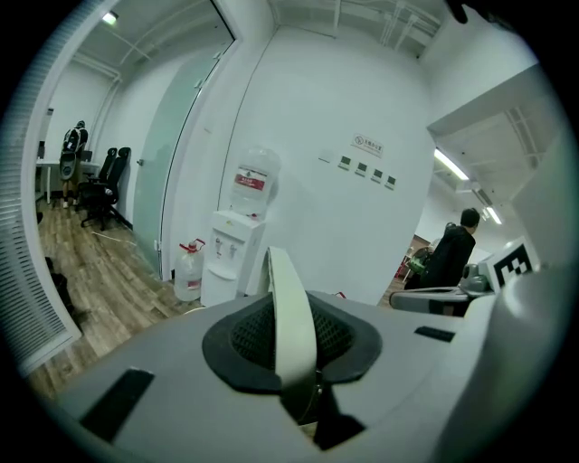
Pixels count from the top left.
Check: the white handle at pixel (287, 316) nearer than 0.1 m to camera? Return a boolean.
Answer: true
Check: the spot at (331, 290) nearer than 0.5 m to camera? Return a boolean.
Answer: false
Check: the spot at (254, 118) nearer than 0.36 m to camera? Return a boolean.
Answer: false
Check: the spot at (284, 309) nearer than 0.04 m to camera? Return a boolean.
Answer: false
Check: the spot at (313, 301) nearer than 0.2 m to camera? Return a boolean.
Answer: true
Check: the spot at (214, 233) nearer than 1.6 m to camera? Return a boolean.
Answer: true
